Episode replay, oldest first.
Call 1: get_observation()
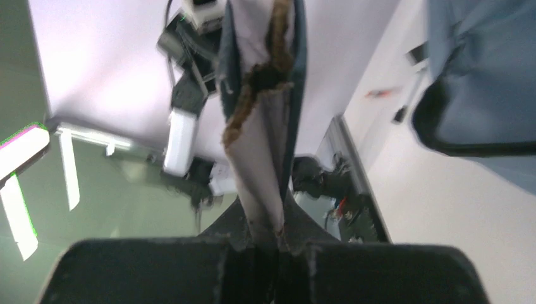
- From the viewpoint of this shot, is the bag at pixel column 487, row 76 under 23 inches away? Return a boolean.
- True
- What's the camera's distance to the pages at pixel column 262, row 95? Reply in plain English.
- The distance between the lens and the pages at pixel column 262, row 95 is 2.7 inches.
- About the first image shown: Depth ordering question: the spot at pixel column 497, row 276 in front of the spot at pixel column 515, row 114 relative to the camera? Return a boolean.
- False
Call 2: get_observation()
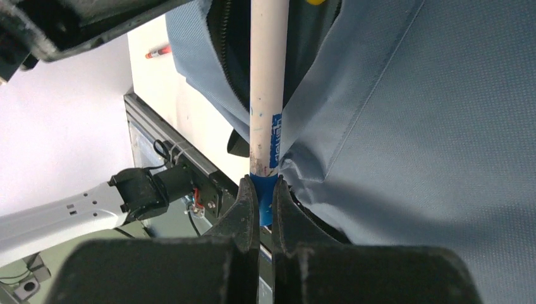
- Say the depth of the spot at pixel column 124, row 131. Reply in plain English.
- The distance between the lens and the spot at pixel column 124, row 131 is 29.5 inches.
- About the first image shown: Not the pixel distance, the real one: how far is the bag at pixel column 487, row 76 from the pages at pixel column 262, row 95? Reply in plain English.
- The actual distance between the bag at pixel column 487, row 76 and the pages at pixel column 262, row 95 is close to 12.4 inches.
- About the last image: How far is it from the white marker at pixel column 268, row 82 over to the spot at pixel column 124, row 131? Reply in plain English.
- The direct distance between the white marker at pixel column 268, row 82 and the spot at pixel column 124, row 131 works out to 29.5 inches.
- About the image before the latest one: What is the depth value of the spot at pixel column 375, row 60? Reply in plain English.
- The range from the camera to the spot at pixel column 375, row 60 is 27.0 inches.
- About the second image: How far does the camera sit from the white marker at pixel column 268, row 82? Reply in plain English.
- The camera is separated from the white marker at pixel column 268, row 82 by 4.6 inches.
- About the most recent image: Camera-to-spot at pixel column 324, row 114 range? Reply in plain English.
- Relative to the camera, the spot at pixel column 324, row 114 sits at a depth of 6.8 inches.
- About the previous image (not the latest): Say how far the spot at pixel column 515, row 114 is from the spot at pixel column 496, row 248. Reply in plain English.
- Going straight from the spot at pixel column 515, row 114 to the spot at pixel column 496, row 248 covers 6.5 inches.
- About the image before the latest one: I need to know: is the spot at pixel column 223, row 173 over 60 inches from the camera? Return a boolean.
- False
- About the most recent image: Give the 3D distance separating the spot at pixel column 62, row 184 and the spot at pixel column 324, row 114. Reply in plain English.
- The estimated distance from the spot at pixel column 324, row 114 to the spot at pixel column 62, row 184 is 31.0 inches.
